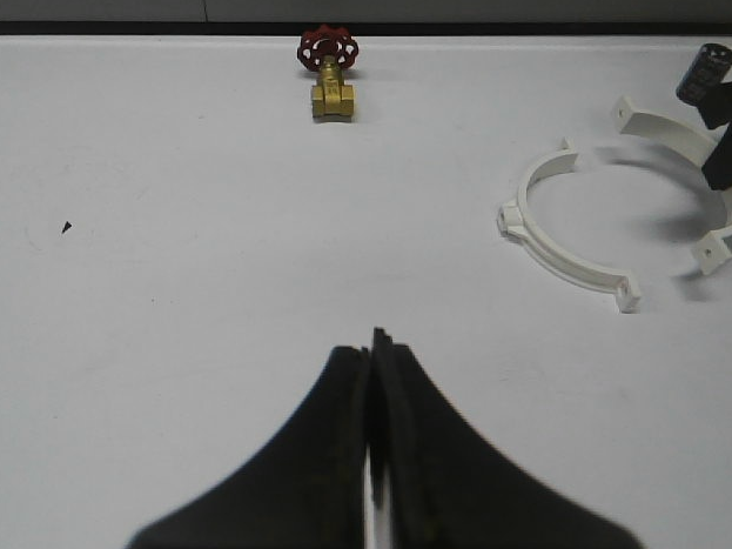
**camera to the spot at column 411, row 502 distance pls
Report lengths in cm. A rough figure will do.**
around 7cm

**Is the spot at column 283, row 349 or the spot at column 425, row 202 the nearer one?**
the spot at column 283, row 349

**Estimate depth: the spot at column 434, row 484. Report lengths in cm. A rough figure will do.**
around 7cm

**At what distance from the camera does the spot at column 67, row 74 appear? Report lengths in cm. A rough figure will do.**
around 49cm

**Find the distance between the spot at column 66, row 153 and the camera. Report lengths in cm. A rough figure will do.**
around 43cm

